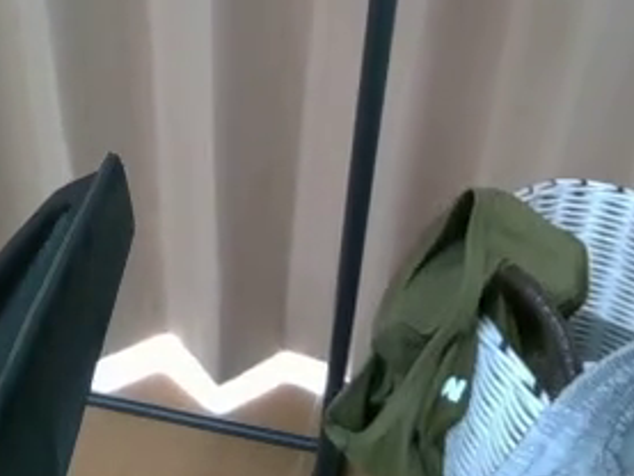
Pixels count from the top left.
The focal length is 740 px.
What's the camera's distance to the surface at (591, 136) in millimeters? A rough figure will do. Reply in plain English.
Relative to the camera, the surface at (591, 136) sits at a depth of 821 mm.
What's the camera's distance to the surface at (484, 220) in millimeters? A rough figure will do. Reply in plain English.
Relative to the camera, the surface at (484, 220) sits at a depth of 496 mm.
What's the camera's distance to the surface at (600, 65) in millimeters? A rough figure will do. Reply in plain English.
Relative to the camera, the surface at (600, 65) sits at a depth of 775 mm.
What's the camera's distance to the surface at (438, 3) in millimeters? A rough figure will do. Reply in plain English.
Relative to the camera, the surface at (438, 3) sits at a depth of 756 mm.
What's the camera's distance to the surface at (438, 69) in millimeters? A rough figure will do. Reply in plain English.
Relative to the camera, the surface at (438, 69) sits at a depth of 797 mm.
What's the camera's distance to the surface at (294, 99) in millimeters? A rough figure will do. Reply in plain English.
Relative to the camera, the surface at (294, 99) sits at a depth of 851 mm.
